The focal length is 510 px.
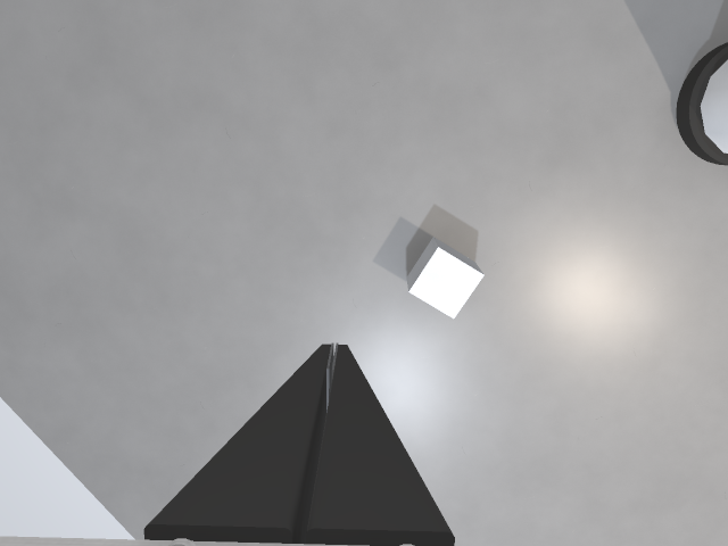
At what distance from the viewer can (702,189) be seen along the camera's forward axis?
0.40 meters

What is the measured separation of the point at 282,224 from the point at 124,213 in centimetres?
13.1

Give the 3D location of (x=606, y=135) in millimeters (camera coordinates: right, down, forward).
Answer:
(184, -104, 389)

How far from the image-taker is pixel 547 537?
483 mm

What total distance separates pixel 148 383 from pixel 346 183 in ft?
0.83

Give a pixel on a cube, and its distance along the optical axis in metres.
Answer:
[444, 278], 0.381 metres

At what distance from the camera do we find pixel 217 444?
47.3cm

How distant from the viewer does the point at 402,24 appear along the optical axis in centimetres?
37.5

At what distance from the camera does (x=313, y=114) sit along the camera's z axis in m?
0.39

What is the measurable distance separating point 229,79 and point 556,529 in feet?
1.60

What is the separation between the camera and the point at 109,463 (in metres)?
0.48

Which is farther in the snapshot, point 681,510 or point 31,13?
point 681,510

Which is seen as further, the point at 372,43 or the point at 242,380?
the point at 242,380

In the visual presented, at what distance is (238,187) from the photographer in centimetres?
41.1

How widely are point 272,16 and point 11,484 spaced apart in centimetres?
160.4

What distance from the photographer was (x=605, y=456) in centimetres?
45.9

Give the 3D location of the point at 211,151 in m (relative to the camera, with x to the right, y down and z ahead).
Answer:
(-0.121, -0.096, 0.405)

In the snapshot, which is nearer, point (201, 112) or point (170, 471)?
point (201, 112)
